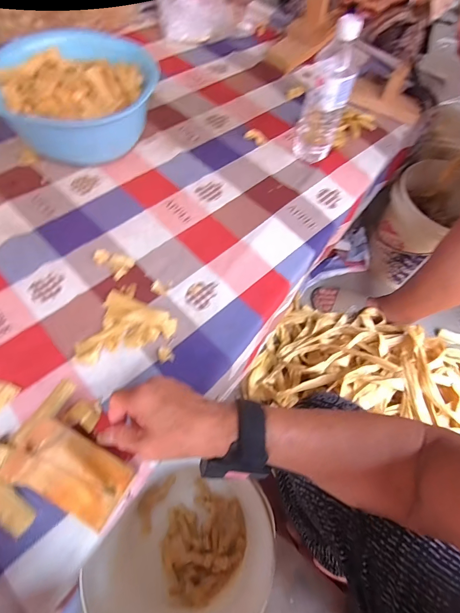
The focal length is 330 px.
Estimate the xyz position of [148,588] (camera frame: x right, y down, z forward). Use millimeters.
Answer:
(-147, 509, 581)

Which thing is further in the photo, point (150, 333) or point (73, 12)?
point (73, 12)

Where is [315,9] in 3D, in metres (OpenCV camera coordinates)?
(0.218, -0.754, 0.863)

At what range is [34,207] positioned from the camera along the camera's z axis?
21.76 inches

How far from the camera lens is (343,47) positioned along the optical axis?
1.730 feet

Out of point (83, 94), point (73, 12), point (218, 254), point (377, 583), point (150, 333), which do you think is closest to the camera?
point (377, 583)

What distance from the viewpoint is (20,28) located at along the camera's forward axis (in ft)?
2.64

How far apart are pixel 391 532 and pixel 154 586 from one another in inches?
19.52

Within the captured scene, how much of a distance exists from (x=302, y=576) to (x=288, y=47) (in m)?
1.21

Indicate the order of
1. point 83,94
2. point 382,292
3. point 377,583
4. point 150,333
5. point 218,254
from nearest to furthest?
point 377,583, point 150,333, point 218,254, point 83,94, point 382,292

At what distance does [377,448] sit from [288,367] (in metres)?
0.52

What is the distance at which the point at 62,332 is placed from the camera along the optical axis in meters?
0.45

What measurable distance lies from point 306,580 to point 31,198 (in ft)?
2.82

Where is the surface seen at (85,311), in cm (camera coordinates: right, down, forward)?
(-20.0, 0.7, 46.4)

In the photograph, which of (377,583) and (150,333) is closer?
(377,583)

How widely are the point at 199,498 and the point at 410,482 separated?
49.3cm

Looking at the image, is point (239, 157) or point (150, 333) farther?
point (239, 157)

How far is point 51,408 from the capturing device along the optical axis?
1.274ft

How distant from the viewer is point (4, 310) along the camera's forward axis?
0.46 m

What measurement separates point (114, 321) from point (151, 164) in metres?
0.34

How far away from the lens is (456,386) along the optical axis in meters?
0.69

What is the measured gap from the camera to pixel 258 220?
567 mm

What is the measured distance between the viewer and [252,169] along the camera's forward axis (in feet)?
2.10
